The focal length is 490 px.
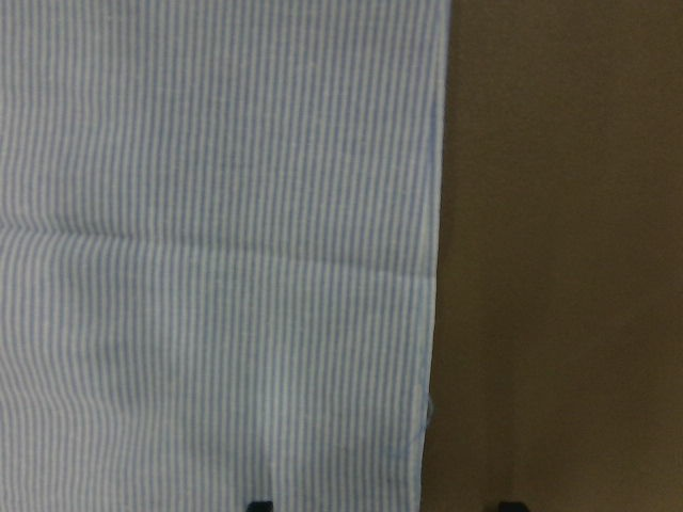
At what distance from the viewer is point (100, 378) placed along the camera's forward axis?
0.145 meters

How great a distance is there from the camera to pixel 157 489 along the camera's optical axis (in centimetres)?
15.1

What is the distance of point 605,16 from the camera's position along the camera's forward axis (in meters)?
0.131

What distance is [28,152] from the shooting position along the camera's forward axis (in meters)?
0.139

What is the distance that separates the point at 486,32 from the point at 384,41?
2.7 centimetres

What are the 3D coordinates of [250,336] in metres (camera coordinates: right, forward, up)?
(-0.027, 0.144, -0.024)

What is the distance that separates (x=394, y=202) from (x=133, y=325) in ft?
0.273

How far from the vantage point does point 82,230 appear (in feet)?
0.470

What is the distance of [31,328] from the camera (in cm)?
14.4

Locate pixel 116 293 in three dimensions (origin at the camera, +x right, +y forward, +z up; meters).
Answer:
(-0.065, 0.143, -0.011)

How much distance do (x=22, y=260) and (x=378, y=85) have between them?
112 millimetres

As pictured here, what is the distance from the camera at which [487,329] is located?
0.471ft

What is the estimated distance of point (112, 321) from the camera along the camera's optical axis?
5.63 inches

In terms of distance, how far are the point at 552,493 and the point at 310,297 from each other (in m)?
0.095

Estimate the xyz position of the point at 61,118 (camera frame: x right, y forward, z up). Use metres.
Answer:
(-0.079, 0.138, 0.038)

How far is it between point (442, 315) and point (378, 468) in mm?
50

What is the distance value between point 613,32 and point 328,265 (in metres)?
0.099

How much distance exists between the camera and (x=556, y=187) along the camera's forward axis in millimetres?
137
